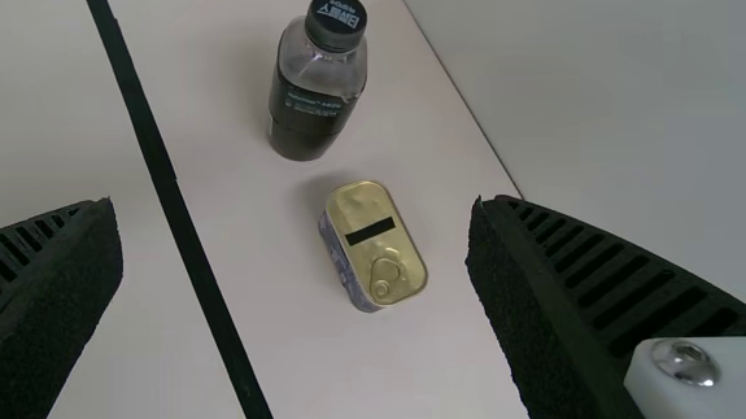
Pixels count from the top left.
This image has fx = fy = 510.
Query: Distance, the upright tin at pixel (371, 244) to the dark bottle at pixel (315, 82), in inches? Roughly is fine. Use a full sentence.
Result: The upright tin and the dark bottle sit about 5 inches from each other.
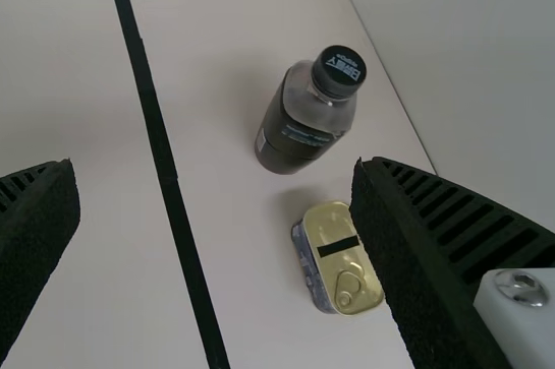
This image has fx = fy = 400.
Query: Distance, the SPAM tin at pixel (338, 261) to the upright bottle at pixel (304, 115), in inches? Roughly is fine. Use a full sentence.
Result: The SPAM tin and the upright bottle sit about 6 inches from each other.
